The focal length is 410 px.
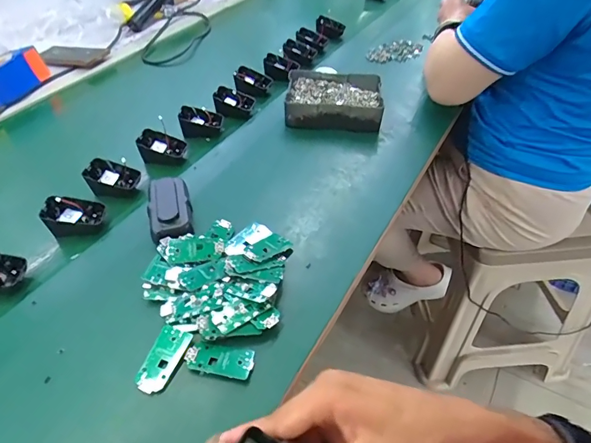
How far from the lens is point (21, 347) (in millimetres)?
407

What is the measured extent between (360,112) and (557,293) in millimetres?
1052

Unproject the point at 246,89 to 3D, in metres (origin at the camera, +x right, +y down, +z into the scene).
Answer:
(-0.092, -0.251, 0.783)

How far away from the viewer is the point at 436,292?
43.46 inches

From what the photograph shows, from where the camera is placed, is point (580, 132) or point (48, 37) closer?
point (580, 132)

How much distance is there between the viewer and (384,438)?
0.234 meters

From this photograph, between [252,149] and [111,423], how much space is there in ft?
1.355

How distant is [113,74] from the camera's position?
3.000ft

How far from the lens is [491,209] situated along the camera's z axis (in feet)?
2.460

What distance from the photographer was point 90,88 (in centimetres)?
89.5

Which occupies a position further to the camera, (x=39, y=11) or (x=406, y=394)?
(x=39, y=11)

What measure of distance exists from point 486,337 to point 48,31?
1.386m

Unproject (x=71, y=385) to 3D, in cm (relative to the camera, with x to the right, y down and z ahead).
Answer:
(-20.8, 15.2, 38.3)

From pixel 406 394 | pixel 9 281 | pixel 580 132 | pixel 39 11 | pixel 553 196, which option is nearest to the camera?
pixel 406 394

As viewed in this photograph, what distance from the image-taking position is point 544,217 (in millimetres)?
737

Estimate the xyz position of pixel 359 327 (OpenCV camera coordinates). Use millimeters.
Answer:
(195, 323, 1258)

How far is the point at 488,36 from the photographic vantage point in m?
0.582

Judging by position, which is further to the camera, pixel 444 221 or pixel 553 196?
pixel 444 221

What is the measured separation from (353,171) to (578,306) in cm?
69.0

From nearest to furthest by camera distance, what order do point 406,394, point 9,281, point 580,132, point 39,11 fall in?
1. point 406,394
2. point 9,281
3. point 580,132
4. point 39,11

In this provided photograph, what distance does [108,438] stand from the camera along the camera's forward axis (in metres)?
0.349

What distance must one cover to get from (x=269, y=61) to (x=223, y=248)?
1.581ft

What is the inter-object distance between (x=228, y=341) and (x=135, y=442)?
11.3 cm
